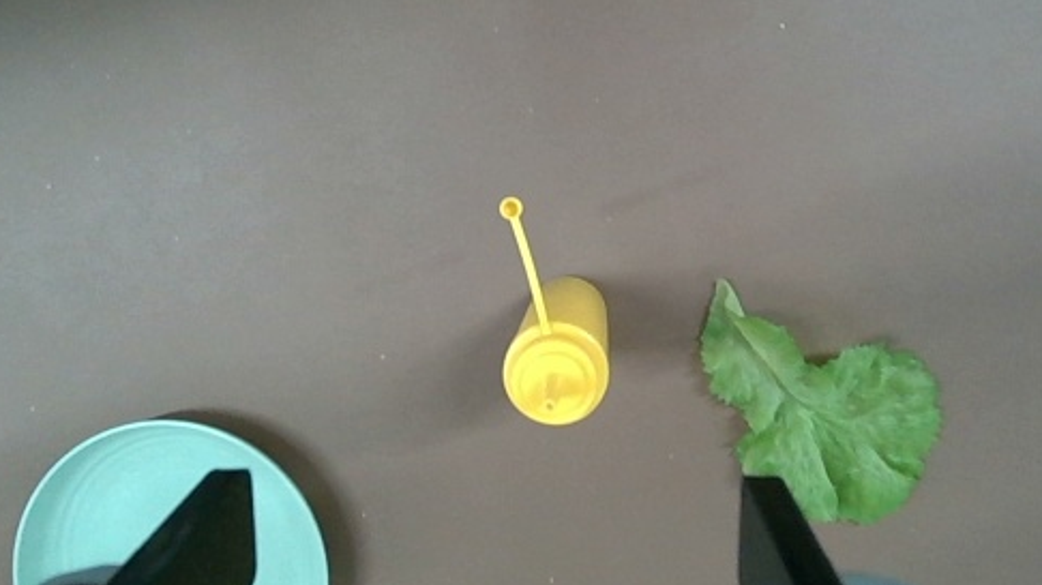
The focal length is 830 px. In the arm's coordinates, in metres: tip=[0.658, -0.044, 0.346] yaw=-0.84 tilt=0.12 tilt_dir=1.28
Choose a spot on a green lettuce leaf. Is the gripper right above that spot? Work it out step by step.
Green lettuce leaf: at (845, 429)
Where the gripper would land: (564, 312)
Offset right in the picture ≈ 0.161 m
Offset up in the picture ≈ -0.089 m
Picture right, in the arm's axes = (cos(yaw), sin(yaw)) = (cos(-0.84), sin(-0.84)) = (0.667, -0.745)
Picture up, in the arm's axes = (-sin(yaw), cos(yaw)) = (0.745, 0.667)
Move = offset right × picture right + offset up × picture up = 0.161 × (0.667, -0.745) + (-0.089) × (0.745, 0.667) = (0.041, -0.179) m
Goal = tip + move = (0.658, -0.044) + (0.041, -0.179) = (0.699, -0.223) m
Distance to move = √(0.041² + (-0.179)²) = 0.184 m
Lined up (within 0.02 m)? 0.184 ≥ 0.02, so no
